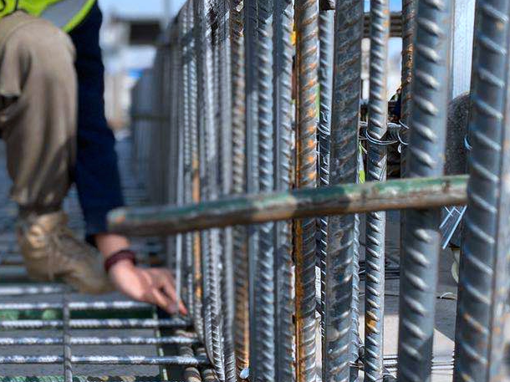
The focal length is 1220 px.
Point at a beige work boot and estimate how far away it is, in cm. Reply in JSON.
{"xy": [59, 253], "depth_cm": 214.7}
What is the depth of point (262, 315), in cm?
128.5
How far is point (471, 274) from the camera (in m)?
0.901
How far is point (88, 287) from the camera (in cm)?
213.5
